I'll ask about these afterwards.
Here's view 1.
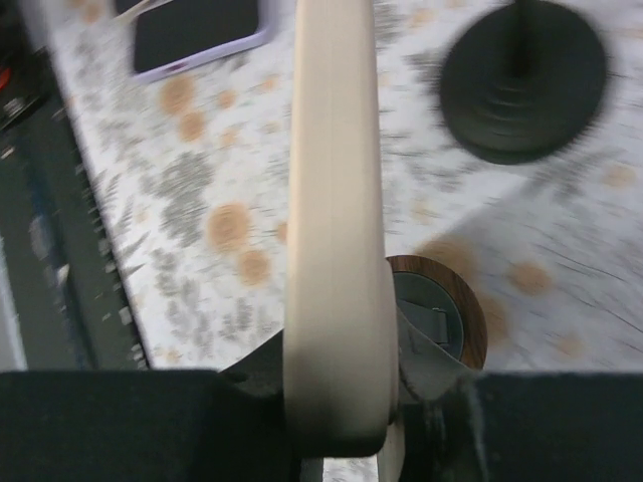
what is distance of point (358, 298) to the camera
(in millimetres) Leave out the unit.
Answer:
68
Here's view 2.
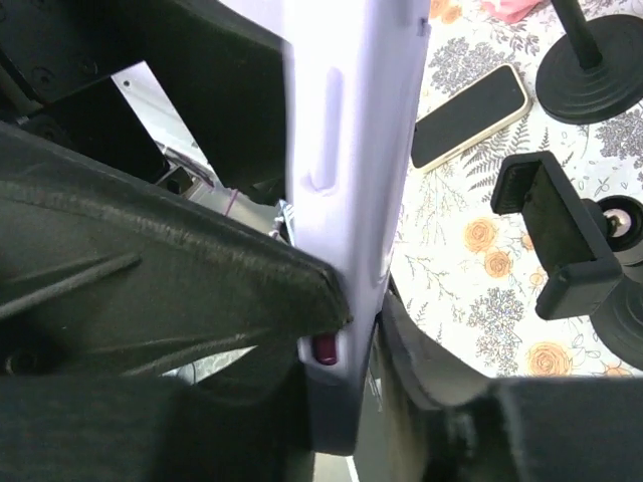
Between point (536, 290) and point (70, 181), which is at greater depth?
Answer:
point (536, 290)
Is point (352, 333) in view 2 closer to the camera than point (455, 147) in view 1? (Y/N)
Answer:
Y
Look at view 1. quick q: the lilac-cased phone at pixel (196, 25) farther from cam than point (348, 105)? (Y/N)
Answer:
Y
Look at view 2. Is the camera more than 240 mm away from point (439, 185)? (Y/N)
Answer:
Y
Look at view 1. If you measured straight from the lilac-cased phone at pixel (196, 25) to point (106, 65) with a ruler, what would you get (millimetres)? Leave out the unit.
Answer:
119
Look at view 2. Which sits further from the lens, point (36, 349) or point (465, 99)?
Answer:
point (465, 99)
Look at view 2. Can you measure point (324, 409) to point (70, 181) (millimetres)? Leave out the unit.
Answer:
66
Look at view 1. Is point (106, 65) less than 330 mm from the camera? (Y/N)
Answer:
N
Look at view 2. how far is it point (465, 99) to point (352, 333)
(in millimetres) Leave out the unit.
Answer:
489
